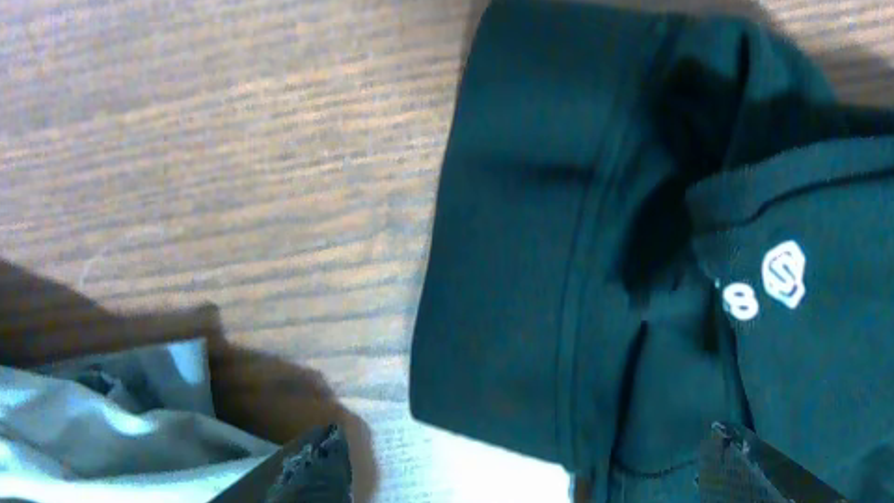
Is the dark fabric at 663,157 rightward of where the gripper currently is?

Yes

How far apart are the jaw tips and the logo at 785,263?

12.9cm

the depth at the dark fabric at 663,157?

22.6cm

